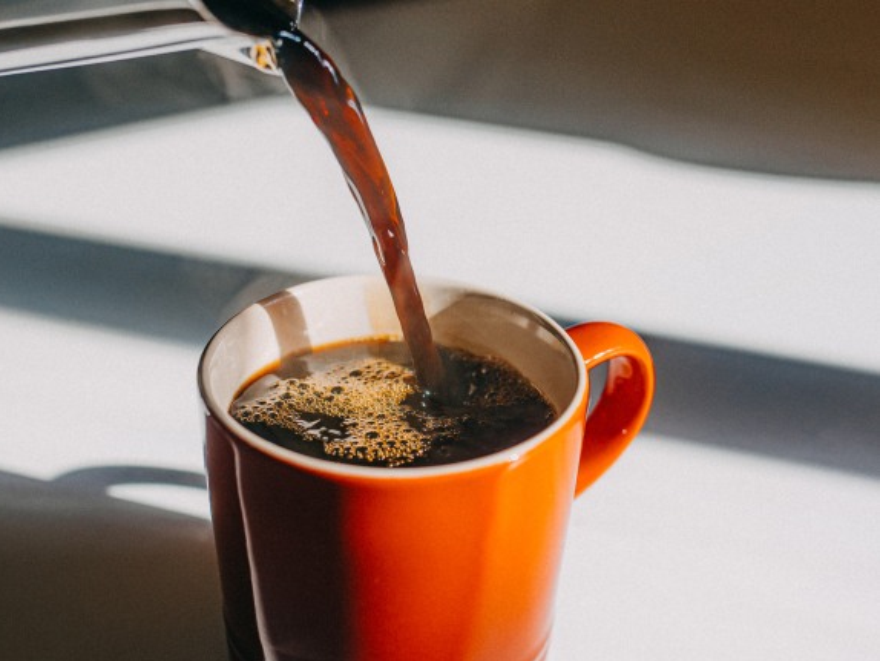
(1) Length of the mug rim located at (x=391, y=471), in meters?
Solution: About 0.08 m.
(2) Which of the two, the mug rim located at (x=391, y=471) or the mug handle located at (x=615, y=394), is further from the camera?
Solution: The mug handle.
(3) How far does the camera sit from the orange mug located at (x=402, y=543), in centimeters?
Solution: About 36 cm.
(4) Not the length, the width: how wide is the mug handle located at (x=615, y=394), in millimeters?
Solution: About 13 mm.
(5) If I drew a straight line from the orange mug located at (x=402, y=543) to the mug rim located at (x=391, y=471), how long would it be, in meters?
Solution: About 0.02 m.
